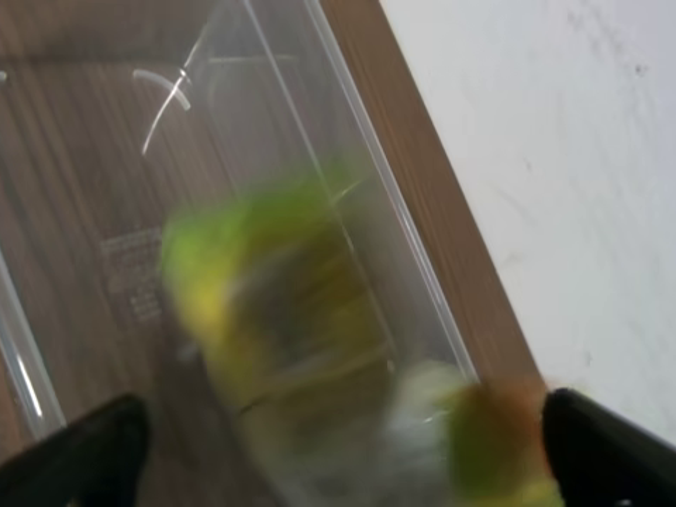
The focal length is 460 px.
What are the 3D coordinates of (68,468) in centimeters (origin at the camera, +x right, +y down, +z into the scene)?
(-4.1, 3.3, 6.9)

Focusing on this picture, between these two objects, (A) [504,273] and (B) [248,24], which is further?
(A) [504,273]

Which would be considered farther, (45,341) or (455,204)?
(455,204)

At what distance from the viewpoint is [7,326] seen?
0.582ft

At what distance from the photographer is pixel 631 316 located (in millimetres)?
312

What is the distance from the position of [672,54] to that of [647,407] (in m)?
0.236

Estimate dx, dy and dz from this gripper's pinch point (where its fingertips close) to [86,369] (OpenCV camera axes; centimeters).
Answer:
(-10.4, 1.4, 9.3)

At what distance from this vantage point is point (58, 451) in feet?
0.224

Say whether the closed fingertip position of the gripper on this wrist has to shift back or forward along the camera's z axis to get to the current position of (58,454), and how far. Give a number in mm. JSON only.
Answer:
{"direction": "back", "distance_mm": 28}

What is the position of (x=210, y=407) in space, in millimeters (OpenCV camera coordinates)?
(-59, 71, 212)

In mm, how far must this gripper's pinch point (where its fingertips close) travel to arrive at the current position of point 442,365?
236

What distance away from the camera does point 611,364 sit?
331 millimetres

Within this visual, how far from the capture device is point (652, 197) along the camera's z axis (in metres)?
0.284

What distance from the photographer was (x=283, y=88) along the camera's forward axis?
0.281 m

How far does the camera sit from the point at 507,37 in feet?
1.050

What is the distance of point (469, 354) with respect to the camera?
1.109 ft

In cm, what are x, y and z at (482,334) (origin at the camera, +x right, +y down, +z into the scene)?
(11.2, 6.3, 35.4)

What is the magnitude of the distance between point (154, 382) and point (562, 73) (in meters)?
0.307

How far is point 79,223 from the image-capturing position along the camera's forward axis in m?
0.202

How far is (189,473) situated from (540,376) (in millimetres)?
296

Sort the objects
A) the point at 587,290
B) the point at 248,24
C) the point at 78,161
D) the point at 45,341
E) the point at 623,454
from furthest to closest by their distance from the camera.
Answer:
the point at 587,290 > the point at 248,24 > the point at 78,161 > the point at 45,341 > the point at 623,454

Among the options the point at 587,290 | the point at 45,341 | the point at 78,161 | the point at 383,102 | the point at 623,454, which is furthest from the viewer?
the point at 383,102

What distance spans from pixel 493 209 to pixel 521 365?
13.1 cm

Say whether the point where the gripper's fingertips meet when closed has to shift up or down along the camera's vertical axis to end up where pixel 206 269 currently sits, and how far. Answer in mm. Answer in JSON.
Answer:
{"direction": "up", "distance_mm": 26}

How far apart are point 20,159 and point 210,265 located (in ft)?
0.302

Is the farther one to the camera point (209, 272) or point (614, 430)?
point (209, 272)

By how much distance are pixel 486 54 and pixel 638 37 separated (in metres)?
0.099
